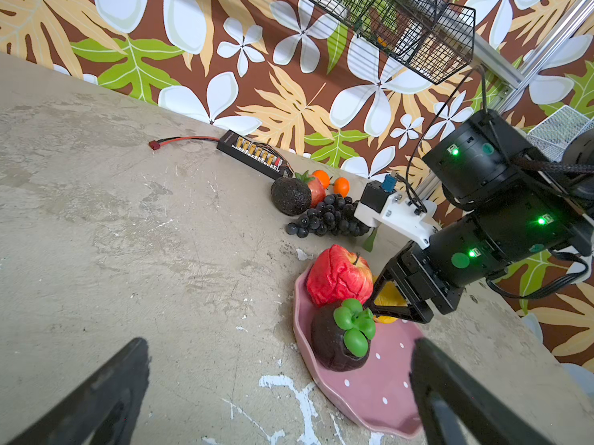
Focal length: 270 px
in gripper-cam coordinates, is the pink dotted fruit bowl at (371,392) an up move or a down move? Reply in plain English.
=> In this camera frame, the fingers aim at the pink dotted fruit bowl once they move down.
How far is the pink dotted fruit bowl displaced sideways from the gripper fingers (metres)? Reply in plain English.
=> The left-right offset of the pink dotted fruit bowl with respect to the end effector is 0.095 metres right.
how far in front of the tool tip is the avocado at (291,192), along the approach
Report lengths in metres. Reply in plain English.
=> The approach depth from the fingertips to the avocado at (291,192) is about 0.327 metres.
Before grasping the avocado at (291,192), does the gripper need to go left? (yes/no)
=> no
How much space is there between your fingertips and the red apple at (339,281) (metres)? Reply in plain English.
=> Right now, the red apple at (339,281) is 0.211 metres from the gripper tips.
Approach-axis distance from fingertips to the pink dotted fruit bowl, please. Report lengths in metres. Reply in plain English.
=> The pink dotted fruit bowl lies ahead of the gripper tips, along the gripper axis, by 0.104 metres.
